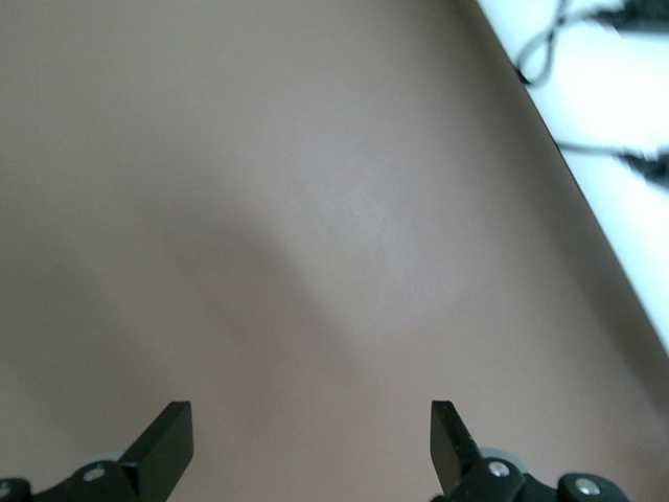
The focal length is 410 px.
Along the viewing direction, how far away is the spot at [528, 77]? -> 42.7 cm
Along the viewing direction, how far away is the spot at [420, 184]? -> 49.0 cm
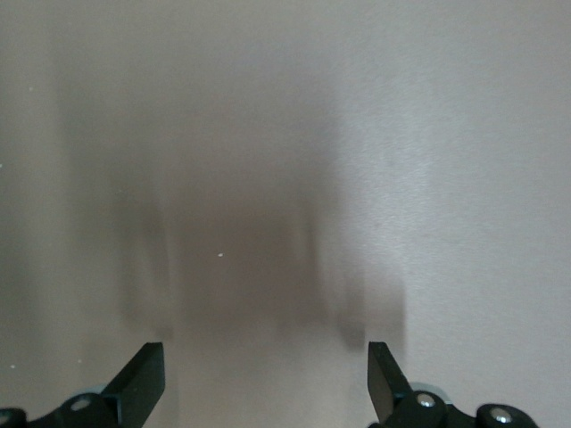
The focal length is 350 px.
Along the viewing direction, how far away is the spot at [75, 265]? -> 17.2 cm
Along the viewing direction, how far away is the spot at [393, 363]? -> 12.7 cm
